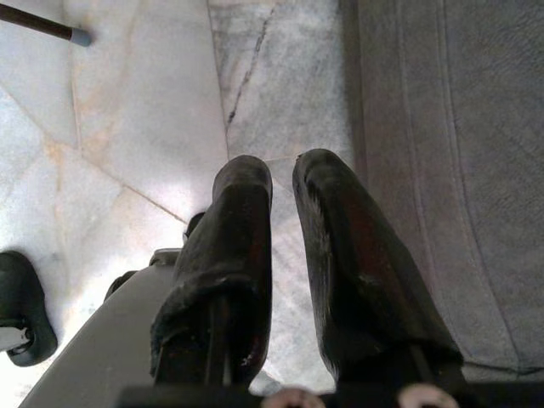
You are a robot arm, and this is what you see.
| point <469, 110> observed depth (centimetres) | 29.2 |
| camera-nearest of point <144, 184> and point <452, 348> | point <452, 348> |
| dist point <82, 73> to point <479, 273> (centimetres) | 67.5 |
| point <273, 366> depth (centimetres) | 67.4 |
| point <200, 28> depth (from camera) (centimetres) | 64.8 |
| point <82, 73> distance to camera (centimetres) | 61.5 |
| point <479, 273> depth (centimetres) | 30.0 |
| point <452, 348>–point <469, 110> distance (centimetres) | 27.8 |
